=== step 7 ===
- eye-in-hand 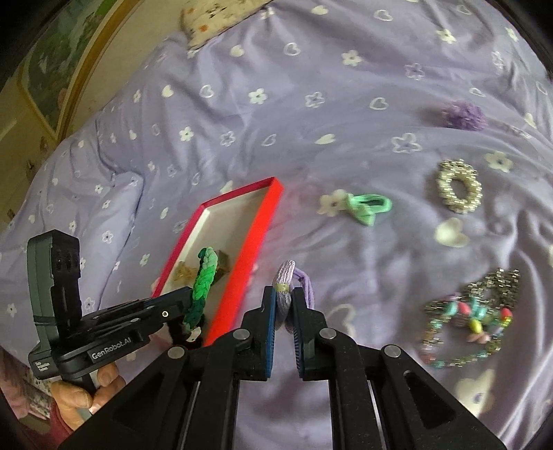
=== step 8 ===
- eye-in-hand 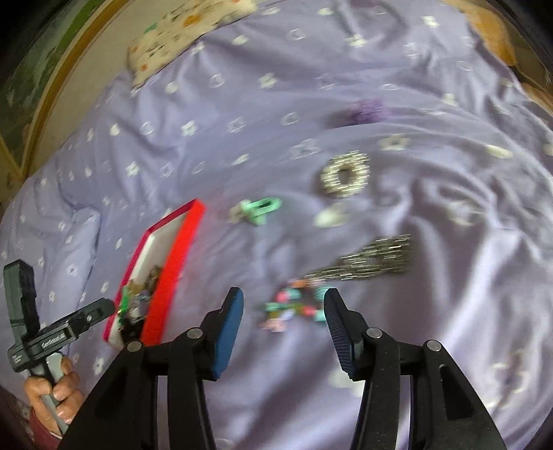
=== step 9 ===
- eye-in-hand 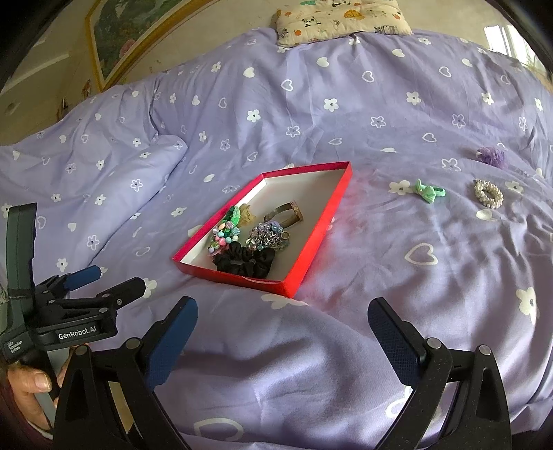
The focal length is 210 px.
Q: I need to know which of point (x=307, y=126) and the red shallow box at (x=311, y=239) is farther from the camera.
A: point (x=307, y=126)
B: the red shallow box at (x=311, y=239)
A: A
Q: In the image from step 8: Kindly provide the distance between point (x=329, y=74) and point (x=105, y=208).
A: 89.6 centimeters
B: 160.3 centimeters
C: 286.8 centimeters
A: A
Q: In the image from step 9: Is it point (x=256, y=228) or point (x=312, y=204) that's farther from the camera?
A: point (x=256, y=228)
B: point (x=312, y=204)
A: B
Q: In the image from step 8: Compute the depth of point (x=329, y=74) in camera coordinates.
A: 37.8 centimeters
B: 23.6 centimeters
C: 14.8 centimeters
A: A
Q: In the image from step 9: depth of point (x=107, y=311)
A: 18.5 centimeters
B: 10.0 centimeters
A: B
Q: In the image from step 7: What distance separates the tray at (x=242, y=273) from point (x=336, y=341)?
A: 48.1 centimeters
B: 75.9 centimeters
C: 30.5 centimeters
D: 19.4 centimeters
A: D
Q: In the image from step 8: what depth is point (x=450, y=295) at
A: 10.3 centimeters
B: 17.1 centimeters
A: A
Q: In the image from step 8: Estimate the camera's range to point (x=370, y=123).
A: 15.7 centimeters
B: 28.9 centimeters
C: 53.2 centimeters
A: B
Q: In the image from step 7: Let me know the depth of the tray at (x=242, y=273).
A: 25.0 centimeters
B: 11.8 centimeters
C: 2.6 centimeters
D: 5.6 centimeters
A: A
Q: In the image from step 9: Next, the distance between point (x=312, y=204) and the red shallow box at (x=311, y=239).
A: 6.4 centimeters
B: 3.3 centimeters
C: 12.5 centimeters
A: C
